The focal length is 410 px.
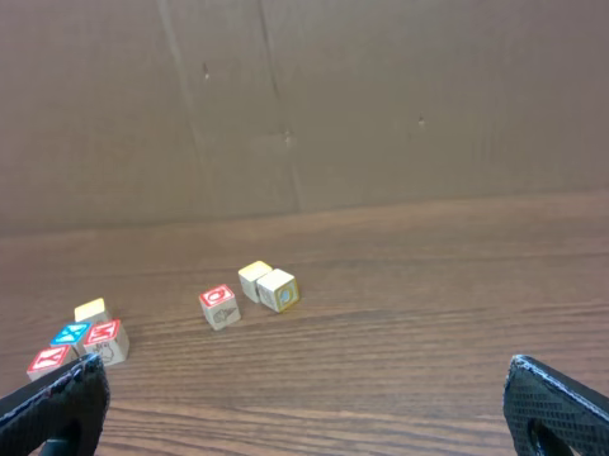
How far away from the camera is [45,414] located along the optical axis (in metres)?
0.073

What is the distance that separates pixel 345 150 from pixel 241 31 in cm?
21.8

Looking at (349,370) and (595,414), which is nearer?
(595,414)

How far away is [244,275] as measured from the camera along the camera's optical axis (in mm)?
451

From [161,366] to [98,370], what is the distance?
32.4 cm

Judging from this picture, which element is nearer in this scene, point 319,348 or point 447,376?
point 447,376

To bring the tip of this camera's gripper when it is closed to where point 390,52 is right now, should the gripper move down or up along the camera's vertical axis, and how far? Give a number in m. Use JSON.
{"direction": "up", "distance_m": 0.264}

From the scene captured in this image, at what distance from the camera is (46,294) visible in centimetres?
55.9

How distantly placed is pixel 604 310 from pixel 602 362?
0.064 meters

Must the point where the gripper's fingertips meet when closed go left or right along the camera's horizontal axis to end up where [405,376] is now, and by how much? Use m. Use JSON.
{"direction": "right", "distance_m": 0.080}

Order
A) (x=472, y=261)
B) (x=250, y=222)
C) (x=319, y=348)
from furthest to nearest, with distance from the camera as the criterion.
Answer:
(x=250, y=222)
(x=472, y=261)
(x=319, y=348)

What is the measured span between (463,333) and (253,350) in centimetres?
18.9

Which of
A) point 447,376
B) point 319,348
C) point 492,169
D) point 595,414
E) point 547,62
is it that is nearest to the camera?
point 595,414

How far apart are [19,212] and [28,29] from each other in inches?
13.74

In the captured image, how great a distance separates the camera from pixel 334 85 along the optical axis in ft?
1.865

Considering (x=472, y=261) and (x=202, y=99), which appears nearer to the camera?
(x=472, y=261)

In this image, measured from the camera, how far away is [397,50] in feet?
1.747

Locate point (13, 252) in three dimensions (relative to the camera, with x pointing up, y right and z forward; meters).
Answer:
(-0.044, -0.514, 0.720)

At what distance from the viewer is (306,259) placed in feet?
1.707

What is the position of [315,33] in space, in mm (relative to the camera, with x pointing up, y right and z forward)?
(259, 14, 544)

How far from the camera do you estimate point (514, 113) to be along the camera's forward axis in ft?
1.759

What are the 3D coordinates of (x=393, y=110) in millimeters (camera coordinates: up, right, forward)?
(162, 123, 567)

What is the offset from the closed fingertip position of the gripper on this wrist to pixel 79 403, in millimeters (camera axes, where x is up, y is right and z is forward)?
(-1, -46, -11)

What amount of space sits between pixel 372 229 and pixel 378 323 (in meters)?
0.195

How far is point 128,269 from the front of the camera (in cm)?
58.3

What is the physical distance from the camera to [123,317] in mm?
472

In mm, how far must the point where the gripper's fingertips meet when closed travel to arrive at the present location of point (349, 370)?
263
